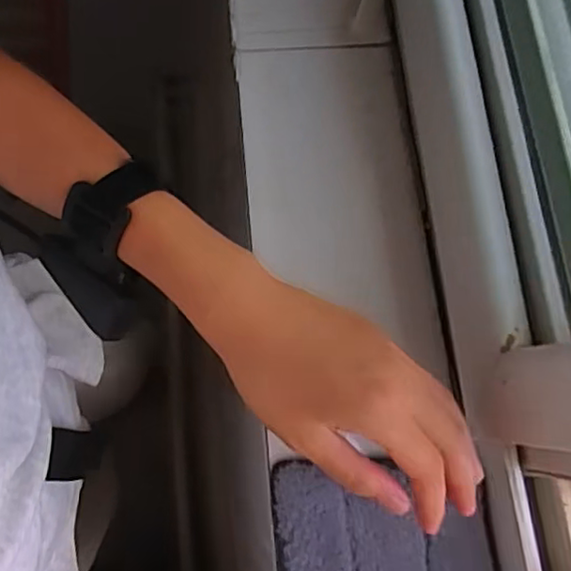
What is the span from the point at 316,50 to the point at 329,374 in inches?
9.49

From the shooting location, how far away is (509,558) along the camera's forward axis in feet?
1.194

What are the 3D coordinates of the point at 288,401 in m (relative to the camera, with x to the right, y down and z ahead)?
(-0.002, 0.049, 0.287)

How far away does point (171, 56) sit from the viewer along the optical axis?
3.538 feet

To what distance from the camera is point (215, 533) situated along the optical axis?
3.320 ft

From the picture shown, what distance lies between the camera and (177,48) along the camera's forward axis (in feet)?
3.504

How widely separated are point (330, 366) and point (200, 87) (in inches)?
37.80

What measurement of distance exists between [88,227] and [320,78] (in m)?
0.210

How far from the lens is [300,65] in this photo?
41.6 centimetres

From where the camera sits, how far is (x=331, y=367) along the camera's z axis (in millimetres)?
285

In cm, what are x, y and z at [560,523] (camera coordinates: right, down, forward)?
(12.7, 11.3, 35.8)

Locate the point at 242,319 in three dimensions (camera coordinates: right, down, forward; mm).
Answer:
(-23, 14, 292)

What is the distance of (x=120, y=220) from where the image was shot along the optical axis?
292 millimetres

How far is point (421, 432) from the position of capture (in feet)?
0.937

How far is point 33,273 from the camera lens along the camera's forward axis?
42.4cm

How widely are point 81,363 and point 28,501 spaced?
0.122 m
